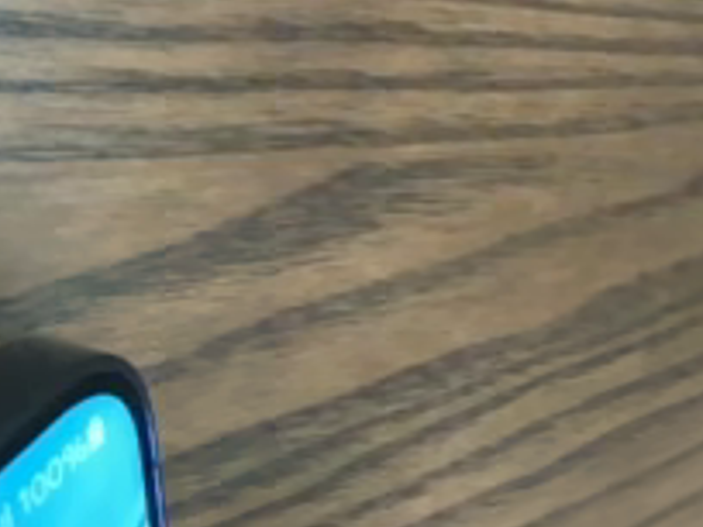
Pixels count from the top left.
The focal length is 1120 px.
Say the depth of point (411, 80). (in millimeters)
The camera is 120 millimeters from point (411, 80).
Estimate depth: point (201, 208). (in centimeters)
About 10.7 centimeters from the camera.
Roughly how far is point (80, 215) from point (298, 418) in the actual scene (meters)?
Just about 0.036 meters.
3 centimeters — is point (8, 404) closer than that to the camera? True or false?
False
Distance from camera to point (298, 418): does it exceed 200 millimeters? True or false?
False
